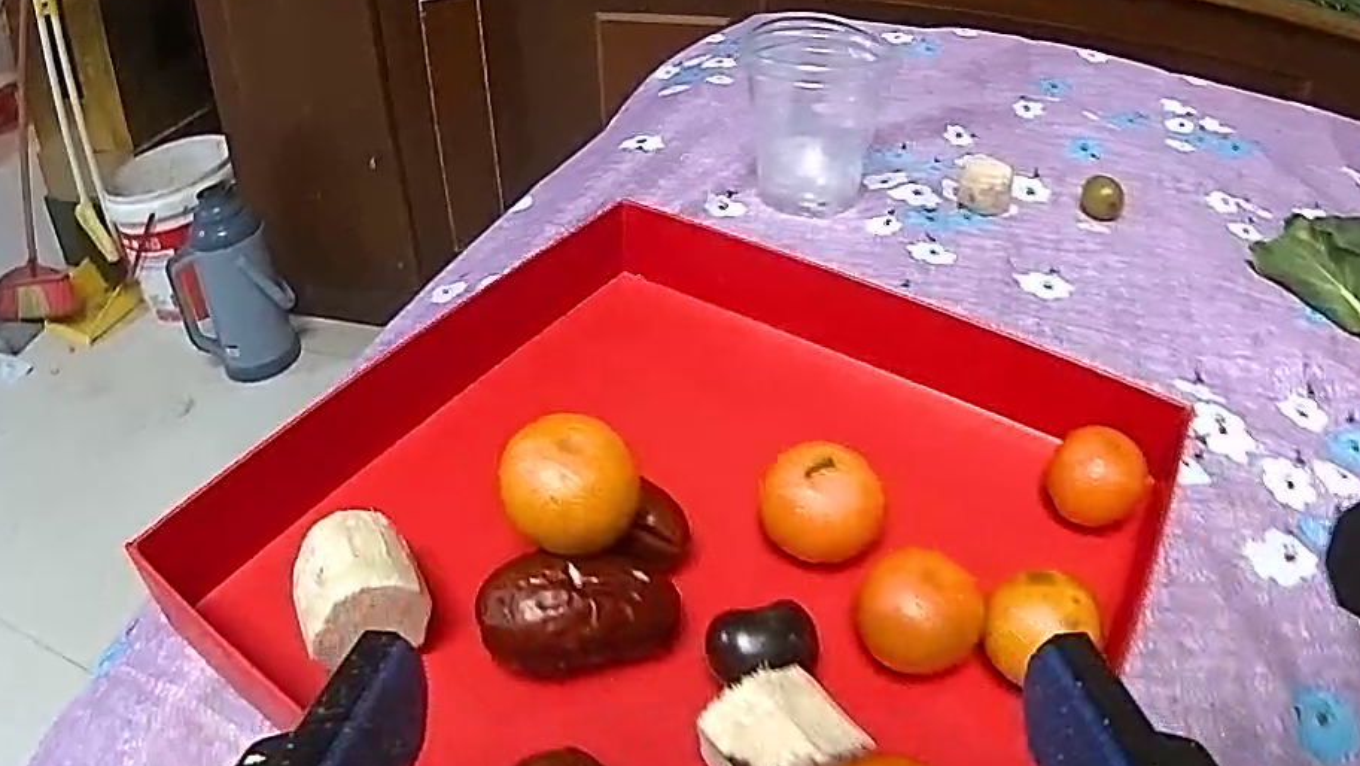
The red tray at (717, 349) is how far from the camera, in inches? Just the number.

13.5

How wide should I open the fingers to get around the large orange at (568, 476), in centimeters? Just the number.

3.5

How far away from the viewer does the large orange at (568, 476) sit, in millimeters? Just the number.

218

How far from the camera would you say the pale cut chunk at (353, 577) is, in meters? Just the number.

0.210

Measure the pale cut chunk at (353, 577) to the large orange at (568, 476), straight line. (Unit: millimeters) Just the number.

60

